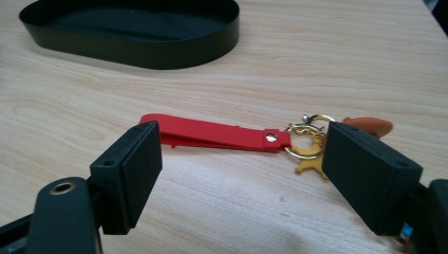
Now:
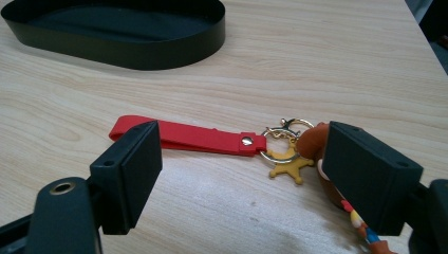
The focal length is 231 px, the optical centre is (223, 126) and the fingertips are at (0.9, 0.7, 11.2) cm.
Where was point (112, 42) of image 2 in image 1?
[129, 43]
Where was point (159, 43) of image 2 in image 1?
[173, 43]
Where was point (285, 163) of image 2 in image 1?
[311, 159]
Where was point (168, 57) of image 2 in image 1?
[185, 56]
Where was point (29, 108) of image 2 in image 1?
[51, 109]
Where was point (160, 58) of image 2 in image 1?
[176, 57]
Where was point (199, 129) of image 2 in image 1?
[221, 126]
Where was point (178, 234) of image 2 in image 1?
[209, 230]
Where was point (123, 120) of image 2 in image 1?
[145, 118]
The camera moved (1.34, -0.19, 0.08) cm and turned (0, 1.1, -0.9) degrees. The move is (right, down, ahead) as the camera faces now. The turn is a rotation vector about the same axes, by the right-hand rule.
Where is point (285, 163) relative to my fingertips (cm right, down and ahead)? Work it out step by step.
In image 1: (311, 159)
Lens distortion: small
Without the rotation = (311, 159) rotated by (0, -1.1, 0.9) degrees = (305, 160)
Shift in x = 305 - 285 = 20 px
Pixels from centre = 305 - 223 = 82 px
Depth = (focal length * move right - pixels from centre * move ahead) / shift = (231 * 1.34 - 82 * 0.08) / 20 = (309.54 - 6.56) / 20 = 302.98 / 20 = 15.1 cm
Right of the camera = (x - centre x) * depth / focal length = (285 - 223) * 15.1 / 231 = 4.1 cm
Down from the camera = (y - centre y) * depth / focal length = (163 - 126) * 15.1 / 231 = 2.4 cm
From the fingertips = (right, down, depth) - fingertips = (4.1, 2.4, 15.1) - (0.9, 0.7, 11.2) = (3.2, 1.7, 3.9) cm
Is that point where the fingertips would close? no
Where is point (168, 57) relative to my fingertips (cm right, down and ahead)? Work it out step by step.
In image 1: (185, 56)
Lens distortion: small
Without the rotation = (185, 56) rotated by (0, -1.1, 0.9) degrees = (182, 55)
Shift in x = 182 - 168 = 14 px
Pixels from centre = 182 - 223 = -41 px
Depth = (focal length * move right - pixels from centre * move ahead) / shift = (231 * 1.34 - (-41) * 0.08) / 14 = (309.54 - (-3.28)) / 14 = 312.82 / 14 = 22.3 cm
Right of the camera = (x - centre x) * depth / focal length = (168 - 223) * 22.3 / 231 = -5.3 cm
Down from the camera = (y - centre y) * depth / focal length = (57 - 126) * 22.3 / 231 = -6.7 cm
From the fingertips = (right, down, depth) - fingertips = (-5.3, -6.7, 22.3) - (0.9, 0.7, 11.2) = (-6.2, -7.4, 11.1) cm
Is that point where the fingertips would close? no
